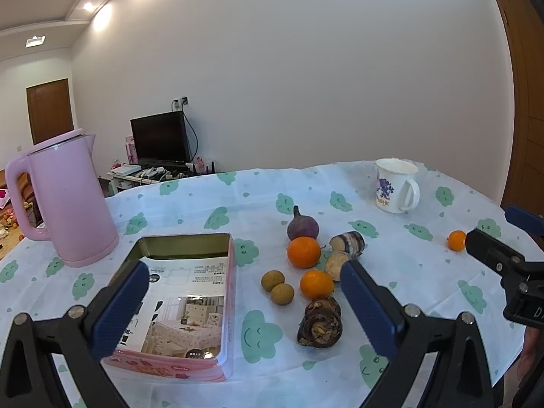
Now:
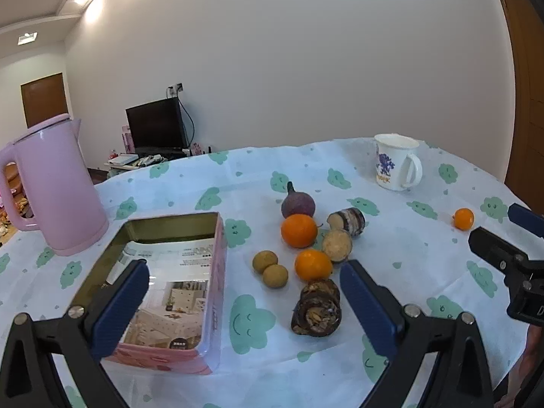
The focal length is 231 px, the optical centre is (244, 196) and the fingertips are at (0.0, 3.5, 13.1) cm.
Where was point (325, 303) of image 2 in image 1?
[328, 318]
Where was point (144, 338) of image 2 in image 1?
[160, 349]
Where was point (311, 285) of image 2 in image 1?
[315, 302]
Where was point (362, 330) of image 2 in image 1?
[361, 336]
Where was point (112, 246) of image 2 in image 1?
[126, 262]
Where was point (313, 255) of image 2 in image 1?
[317, 275]
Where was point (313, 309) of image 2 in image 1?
[317, 323]
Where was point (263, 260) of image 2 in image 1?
[271, 279]
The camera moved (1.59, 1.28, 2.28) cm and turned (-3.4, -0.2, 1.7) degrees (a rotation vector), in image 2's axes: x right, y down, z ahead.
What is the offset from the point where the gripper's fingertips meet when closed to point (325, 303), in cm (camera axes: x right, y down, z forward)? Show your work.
Match in image 1: (328, 318)
Lens distortion: too large to triangulate
Depth by eye: about 16.8 cm
Right of the camera: about 6.7 cm
Down from the camera: about 8.9 cm
Offset = (right, down, depth) - fingertips = (6.7, 8.9, 16.8) - (0.0, 3.5, 13.1) = (6.7, 5.4, 3.7) cm
Would closing now pinch that exact spot? no
